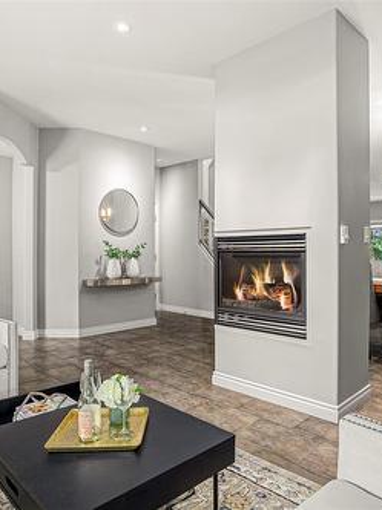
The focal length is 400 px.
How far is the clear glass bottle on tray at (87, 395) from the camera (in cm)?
147.6
